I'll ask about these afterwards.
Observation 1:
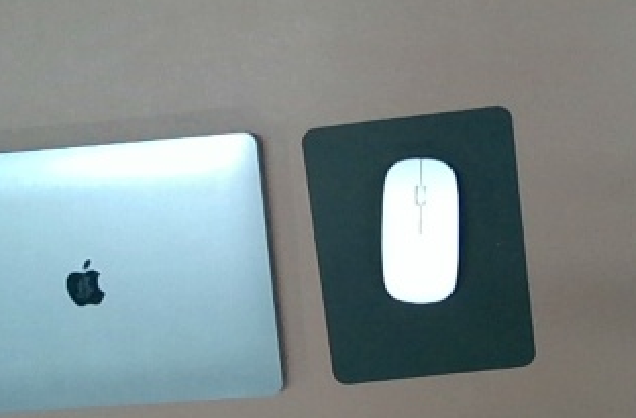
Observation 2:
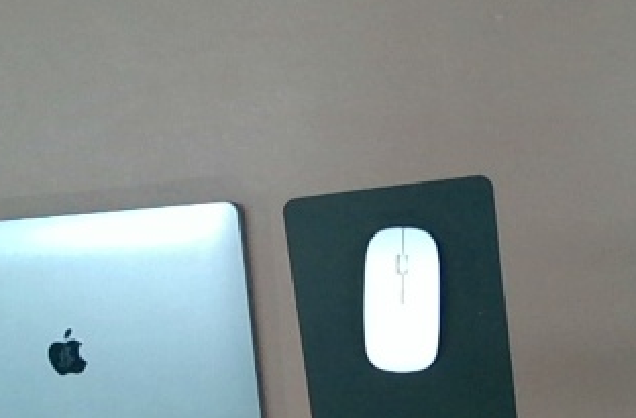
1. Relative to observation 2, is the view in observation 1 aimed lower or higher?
lower
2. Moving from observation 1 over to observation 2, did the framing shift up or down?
up
